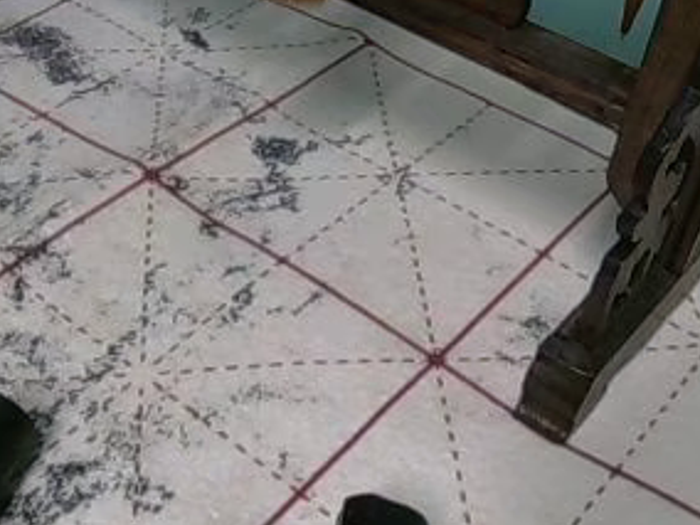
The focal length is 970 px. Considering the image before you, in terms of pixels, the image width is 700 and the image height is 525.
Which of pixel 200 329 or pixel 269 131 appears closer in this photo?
pixel 200 329

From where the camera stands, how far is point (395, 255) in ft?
0.873

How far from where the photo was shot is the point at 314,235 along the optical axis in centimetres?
27.0

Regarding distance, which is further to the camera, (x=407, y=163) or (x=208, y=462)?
(x=407, y=163)

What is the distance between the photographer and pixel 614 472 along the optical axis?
0.218 meters

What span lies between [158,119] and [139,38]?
48 millimetres

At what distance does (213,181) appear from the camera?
0.285m

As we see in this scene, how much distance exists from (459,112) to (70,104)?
0.123 meters

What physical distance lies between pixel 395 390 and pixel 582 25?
16.9 cm

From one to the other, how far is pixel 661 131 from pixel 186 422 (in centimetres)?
12.0

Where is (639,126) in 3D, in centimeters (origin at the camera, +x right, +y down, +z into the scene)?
(6.3, -2.9, 21.7)

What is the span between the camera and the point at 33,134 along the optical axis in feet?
0.977

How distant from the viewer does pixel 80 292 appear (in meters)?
0.250

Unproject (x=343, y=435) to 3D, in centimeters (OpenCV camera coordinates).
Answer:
(-0.2, 4.0, 22.2)

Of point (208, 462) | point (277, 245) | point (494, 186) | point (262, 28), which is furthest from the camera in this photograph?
point (262, 28)

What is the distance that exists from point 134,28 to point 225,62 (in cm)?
3.9

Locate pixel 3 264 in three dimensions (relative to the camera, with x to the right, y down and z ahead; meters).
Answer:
(-0.092, 0.001, 0.256)

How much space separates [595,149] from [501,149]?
0.029m

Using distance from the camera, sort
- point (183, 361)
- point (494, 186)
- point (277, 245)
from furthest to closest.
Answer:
1. point (494, 186)
2. point (277, 245)
3. point (183, 361)

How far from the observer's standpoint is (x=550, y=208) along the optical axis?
284mm

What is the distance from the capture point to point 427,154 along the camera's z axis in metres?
0.300

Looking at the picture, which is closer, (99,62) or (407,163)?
(407,163)

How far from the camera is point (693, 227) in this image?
22.4 centimetres
